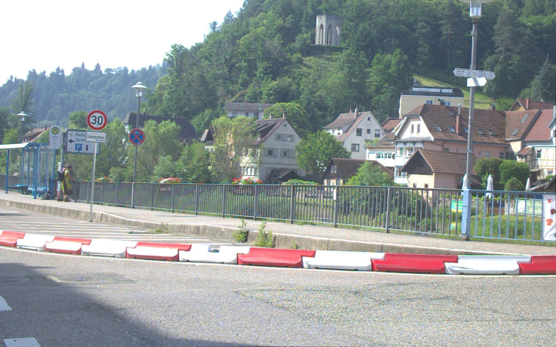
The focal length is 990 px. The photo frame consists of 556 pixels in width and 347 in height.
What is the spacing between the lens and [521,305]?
33.8 feet

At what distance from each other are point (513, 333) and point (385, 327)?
1.10 metres

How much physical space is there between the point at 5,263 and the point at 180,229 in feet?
28.1

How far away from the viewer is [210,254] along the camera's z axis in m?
14.8

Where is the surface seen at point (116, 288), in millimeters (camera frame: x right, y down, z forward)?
(-1798, 1334, 11201)

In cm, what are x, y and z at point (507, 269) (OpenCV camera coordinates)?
(317, 135, 1358)

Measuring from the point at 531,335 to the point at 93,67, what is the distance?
21588 mm

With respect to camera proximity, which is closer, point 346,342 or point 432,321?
point 346,342

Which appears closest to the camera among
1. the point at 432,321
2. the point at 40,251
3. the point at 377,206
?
the point at 432,321

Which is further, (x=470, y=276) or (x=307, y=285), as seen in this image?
(x=470, y=276)

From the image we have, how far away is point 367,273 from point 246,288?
2578 millimetres

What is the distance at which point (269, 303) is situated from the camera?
1024 cm

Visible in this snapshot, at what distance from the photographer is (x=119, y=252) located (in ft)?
51.3

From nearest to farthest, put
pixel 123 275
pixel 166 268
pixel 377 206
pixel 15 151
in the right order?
pixel 123 275, pixel 166 268, pixel 377 206, pixel 15 151

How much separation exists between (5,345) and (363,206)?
13029mm

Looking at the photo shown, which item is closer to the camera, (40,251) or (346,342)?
(346,342)

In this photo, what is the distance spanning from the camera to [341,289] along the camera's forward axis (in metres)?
11.5

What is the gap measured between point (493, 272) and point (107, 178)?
27.3 metres

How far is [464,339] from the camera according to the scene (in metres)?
8.10

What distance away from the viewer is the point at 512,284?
12.5 meters

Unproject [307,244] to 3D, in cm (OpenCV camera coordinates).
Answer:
(54, 128, 1709)

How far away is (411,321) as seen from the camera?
9.11 m

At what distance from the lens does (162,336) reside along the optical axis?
323 inches
